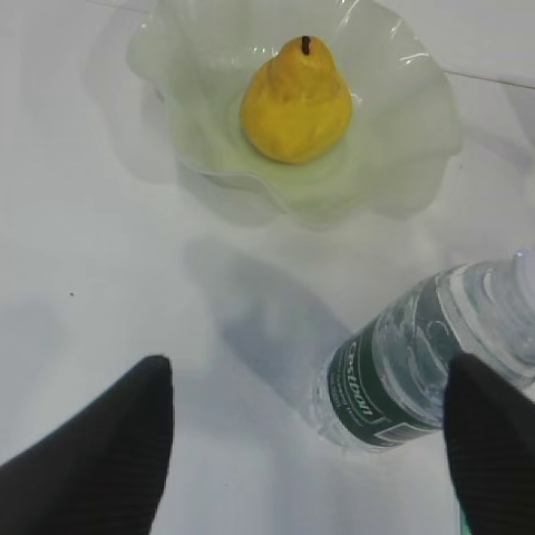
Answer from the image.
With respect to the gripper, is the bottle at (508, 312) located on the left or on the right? right
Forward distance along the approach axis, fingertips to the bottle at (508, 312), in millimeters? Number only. 64
